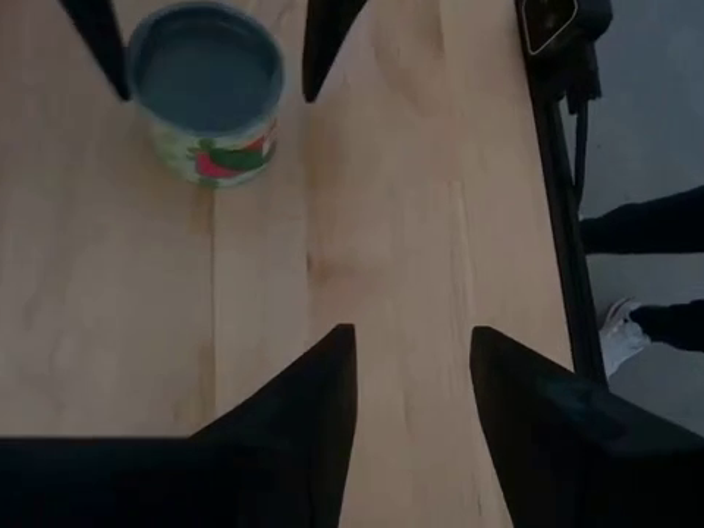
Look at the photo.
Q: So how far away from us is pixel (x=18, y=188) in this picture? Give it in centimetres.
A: 23.2 centimetres
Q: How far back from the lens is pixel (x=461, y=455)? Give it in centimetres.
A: 24.4 centimetres
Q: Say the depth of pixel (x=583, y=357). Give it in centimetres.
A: 27.2 centimetres
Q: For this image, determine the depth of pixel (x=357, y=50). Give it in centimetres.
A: 28.6 centimetres
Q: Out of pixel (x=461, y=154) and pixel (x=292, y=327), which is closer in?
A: Pixel (x=292, y=327)
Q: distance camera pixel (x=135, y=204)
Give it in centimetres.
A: 24.1 centimetres
